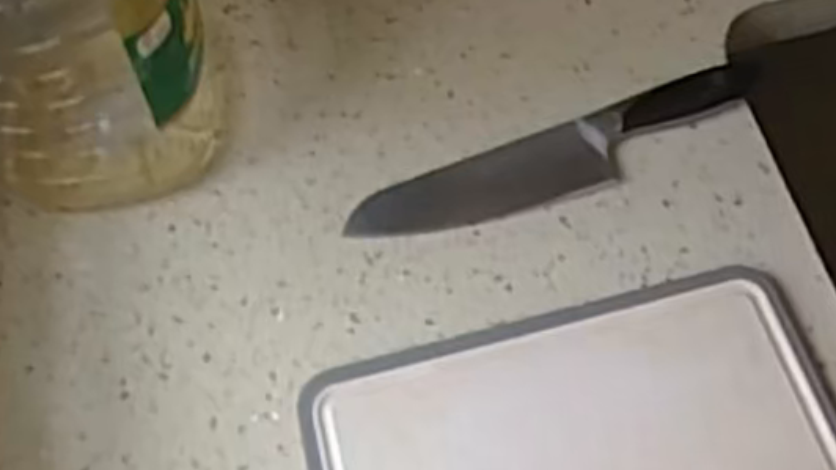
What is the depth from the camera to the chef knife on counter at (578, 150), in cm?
71.4
